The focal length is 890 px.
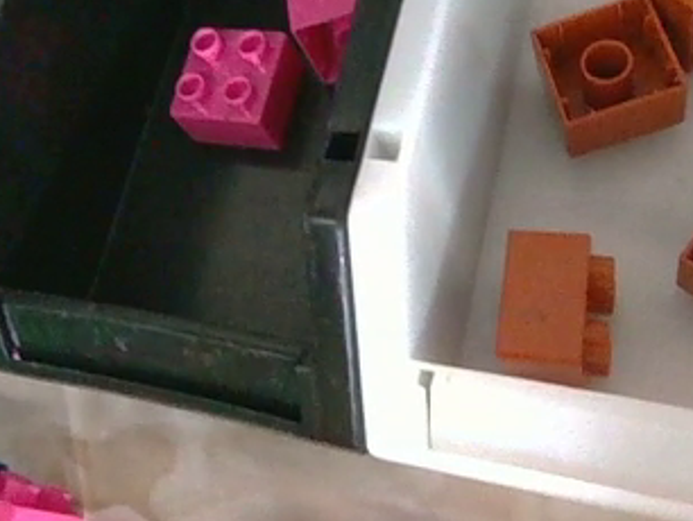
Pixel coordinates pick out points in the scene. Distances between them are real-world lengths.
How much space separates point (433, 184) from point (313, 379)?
5.2cm

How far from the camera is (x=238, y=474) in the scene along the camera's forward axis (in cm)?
25.2

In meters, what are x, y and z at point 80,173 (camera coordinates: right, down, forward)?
(-0.082, -0.027, 0.271)

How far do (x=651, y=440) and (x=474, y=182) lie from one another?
8.0 centimetres

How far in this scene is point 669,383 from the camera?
22.4 centimetres

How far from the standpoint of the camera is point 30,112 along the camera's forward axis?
0.812ft

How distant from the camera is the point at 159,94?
0.989 ft

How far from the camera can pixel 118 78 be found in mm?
282

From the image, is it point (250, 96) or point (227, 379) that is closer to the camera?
point (227, 379)

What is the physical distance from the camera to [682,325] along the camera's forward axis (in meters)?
0.23

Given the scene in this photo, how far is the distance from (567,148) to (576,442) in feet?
0.29

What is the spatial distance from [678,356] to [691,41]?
0.08m

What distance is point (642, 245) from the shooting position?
237 millimetres

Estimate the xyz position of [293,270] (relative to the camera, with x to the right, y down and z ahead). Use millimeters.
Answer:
(-16, 3, 265)

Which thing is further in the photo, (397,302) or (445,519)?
(445,519)

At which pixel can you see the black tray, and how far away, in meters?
(155, 334), 0.225 meters

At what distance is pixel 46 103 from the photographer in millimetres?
253
